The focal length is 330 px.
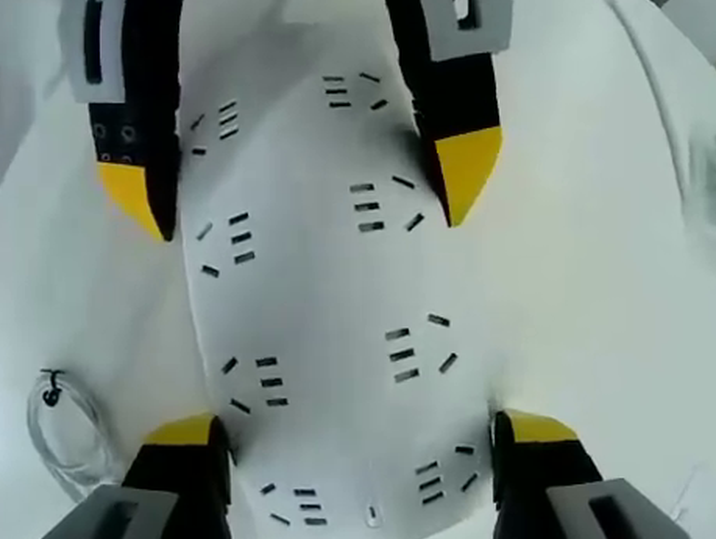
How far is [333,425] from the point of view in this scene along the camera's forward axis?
92 mm

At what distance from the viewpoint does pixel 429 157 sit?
3.86 inches

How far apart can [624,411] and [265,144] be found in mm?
204

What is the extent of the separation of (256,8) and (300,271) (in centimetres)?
16.7

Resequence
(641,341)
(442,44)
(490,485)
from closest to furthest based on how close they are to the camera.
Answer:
1. (442,44)
2. (490,485)
3. (641,341)

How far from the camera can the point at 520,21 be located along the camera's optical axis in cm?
14.2

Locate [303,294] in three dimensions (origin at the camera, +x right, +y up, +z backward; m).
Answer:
(-0.017, -0.008, -0.101)

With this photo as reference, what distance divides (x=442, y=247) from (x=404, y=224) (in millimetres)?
15

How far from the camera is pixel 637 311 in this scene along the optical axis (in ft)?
0.395

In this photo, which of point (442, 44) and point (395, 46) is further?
point (395, 46)

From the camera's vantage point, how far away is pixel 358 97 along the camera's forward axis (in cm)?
11.1

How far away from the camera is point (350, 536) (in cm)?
8.4

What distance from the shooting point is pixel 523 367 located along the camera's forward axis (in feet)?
0.390

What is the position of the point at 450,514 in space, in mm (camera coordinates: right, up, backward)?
(31, -84, -87)

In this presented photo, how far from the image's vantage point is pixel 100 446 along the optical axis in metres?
0.112

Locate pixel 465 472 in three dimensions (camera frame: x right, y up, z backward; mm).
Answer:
(36, -68, -92)

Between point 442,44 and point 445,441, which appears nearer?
point 442,44

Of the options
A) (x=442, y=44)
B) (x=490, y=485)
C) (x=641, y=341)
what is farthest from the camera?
(x=641, y=341)

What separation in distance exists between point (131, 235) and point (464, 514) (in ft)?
0.589

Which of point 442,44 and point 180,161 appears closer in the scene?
point 442,44

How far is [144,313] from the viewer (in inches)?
4.84

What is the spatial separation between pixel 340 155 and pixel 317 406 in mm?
81

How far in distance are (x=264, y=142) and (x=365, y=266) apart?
0.057m
